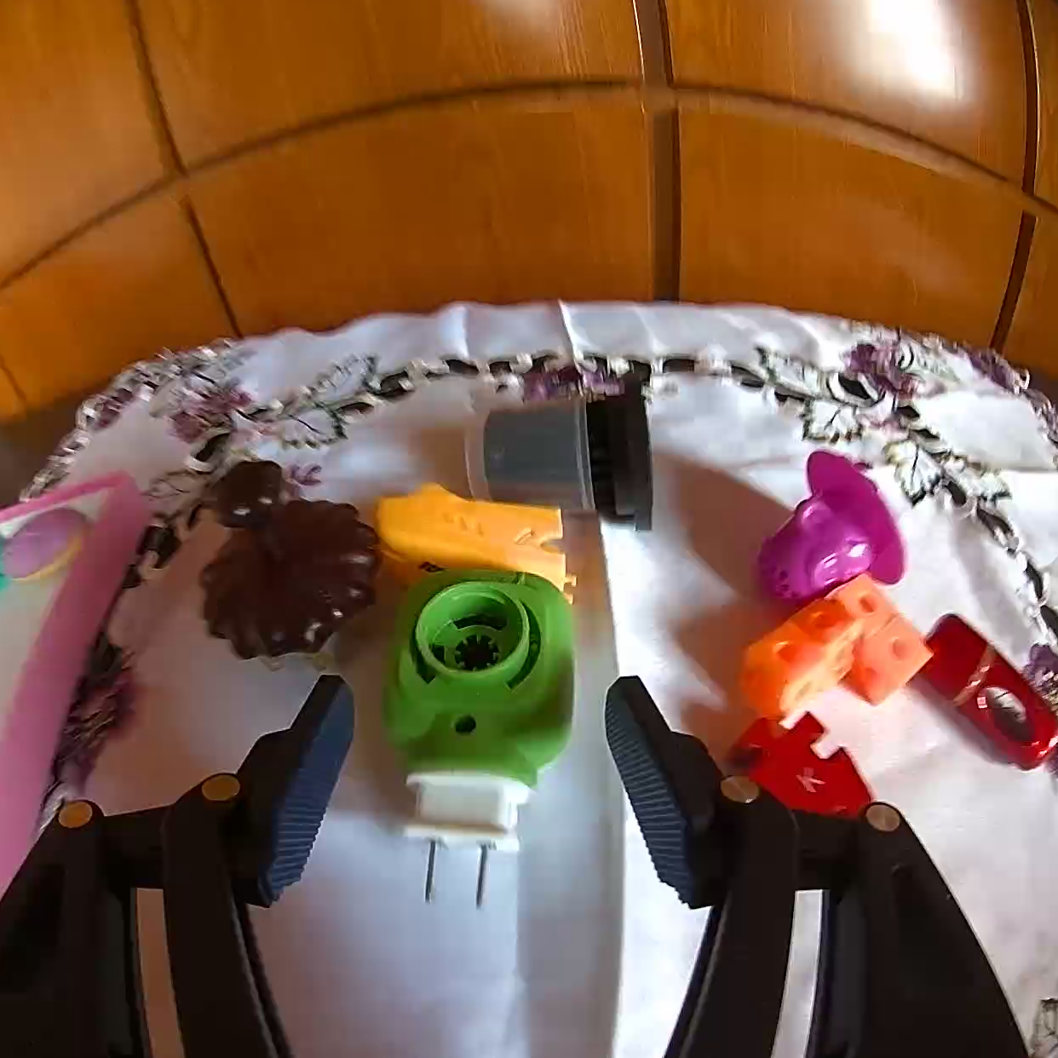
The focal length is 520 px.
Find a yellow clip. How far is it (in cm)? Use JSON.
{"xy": [430, 529], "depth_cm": 17.2}
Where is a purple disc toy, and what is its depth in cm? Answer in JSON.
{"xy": [842, 532], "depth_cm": 14.2}
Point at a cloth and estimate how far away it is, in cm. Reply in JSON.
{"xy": [577, 951], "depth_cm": 10.0}
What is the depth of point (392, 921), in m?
0.110
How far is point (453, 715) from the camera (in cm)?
12.2
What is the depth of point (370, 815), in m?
0.132
